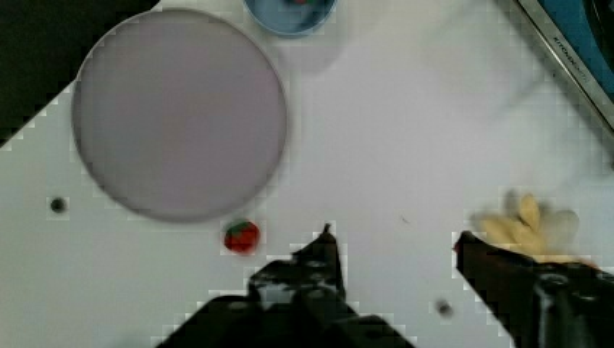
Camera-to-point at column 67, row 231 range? The point at column 67, row 231 is at a depth of 21 in.
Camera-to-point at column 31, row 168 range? The point at column 31, row 168 is at a depth of 21 in.
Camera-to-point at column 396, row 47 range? The point at column 396, row 47 is at a depth of 21 in.
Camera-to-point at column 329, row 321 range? The point at column 329, row 321 is at a depth of 4 in.
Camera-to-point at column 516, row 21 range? The point at column 516, row 21 is at a depth of 21 in.
